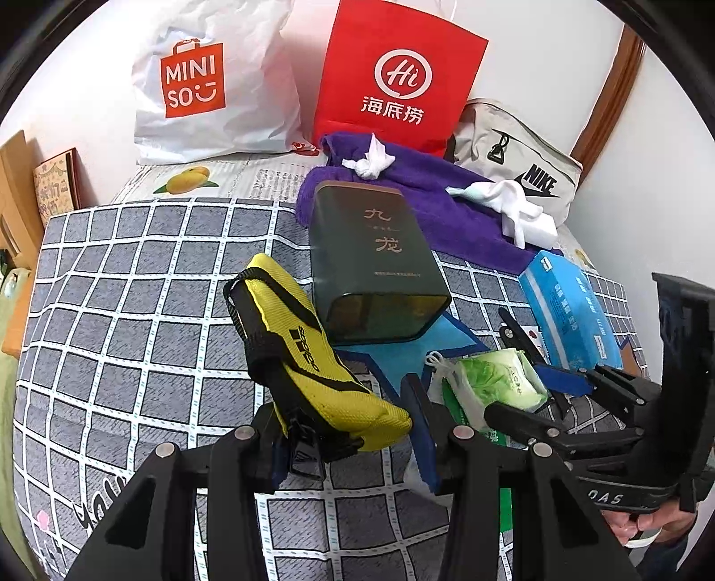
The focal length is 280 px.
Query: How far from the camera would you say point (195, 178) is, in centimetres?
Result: 27.7
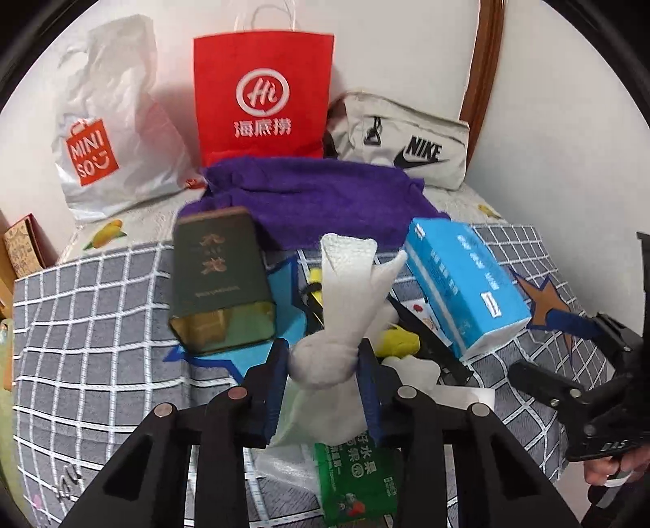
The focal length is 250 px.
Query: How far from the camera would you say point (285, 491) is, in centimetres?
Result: 12.7
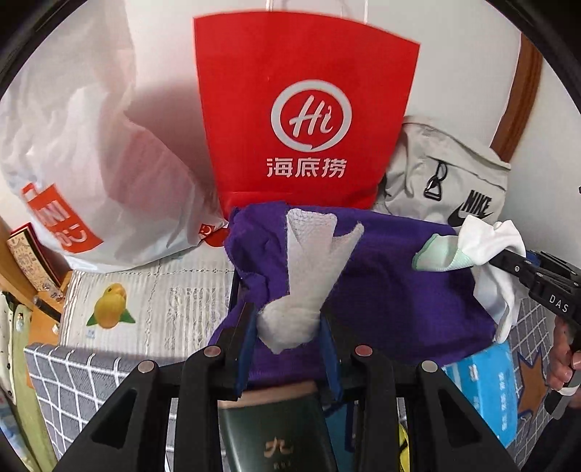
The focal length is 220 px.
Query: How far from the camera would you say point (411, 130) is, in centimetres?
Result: 25.7
